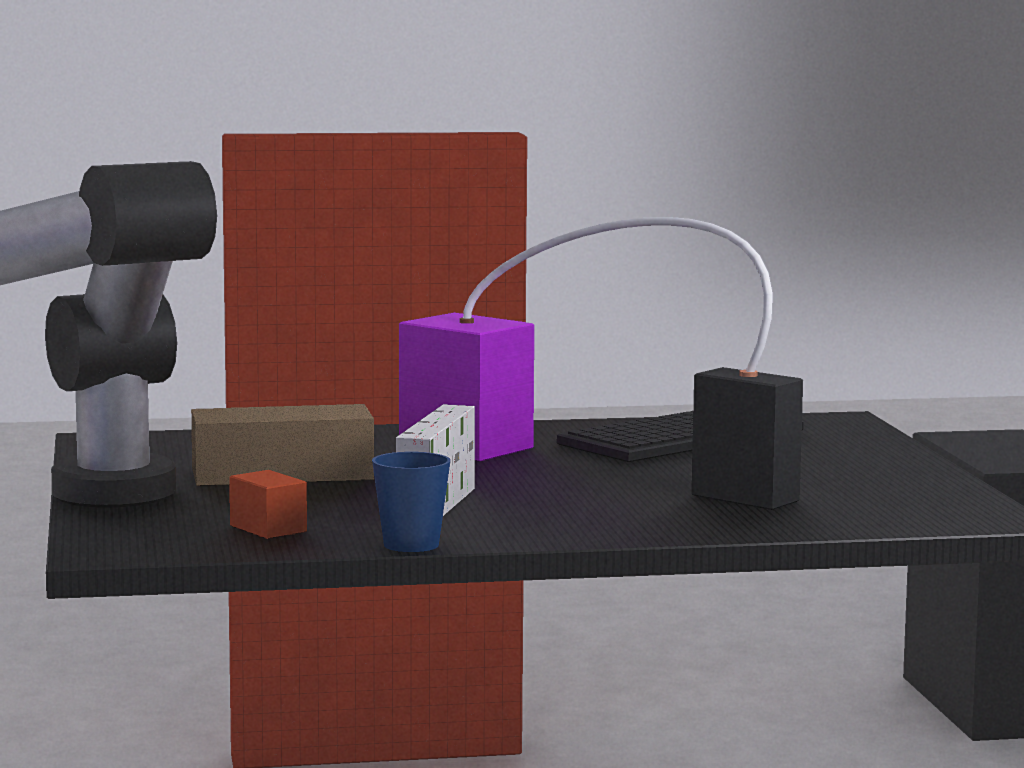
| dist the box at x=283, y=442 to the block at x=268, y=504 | 0.26 m |
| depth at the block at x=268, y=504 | 2.44 m |
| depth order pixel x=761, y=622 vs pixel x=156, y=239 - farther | Pixel x=761, y=622 |
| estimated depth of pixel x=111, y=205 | 2.43 m |
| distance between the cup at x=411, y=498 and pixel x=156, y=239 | 0.38 m |
